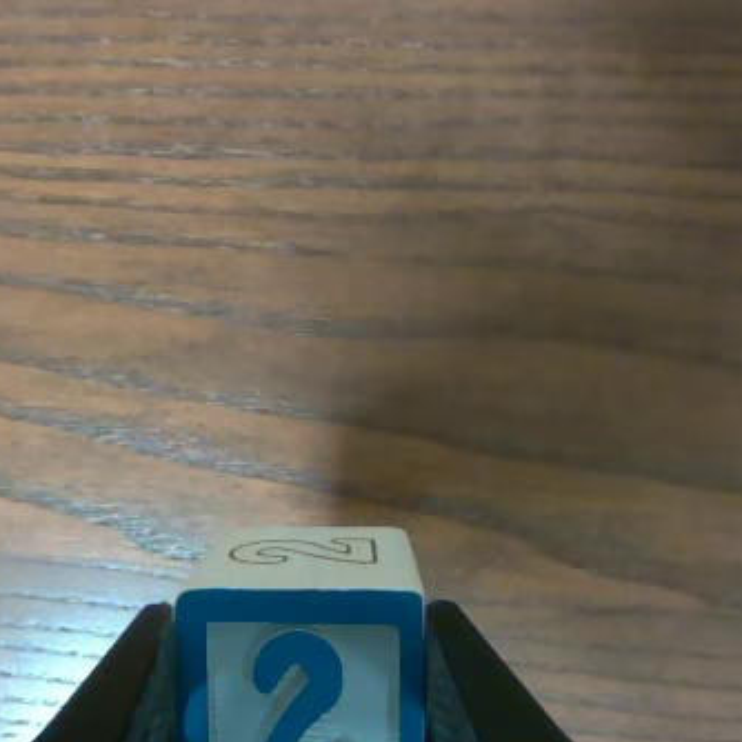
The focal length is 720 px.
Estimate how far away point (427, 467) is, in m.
0.150
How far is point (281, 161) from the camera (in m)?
0.159
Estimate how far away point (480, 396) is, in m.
0.150
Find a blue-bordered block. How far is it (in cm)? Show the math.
Location: (303, 598)
Edges: (178, 664), (423, 664)
Size in the image = 423 − 178 = 245 px
True size ≈ 2.8 cm
Depth = focal length × true size / size in the image = 720 × 2.8 / 245 = 8.2 cm
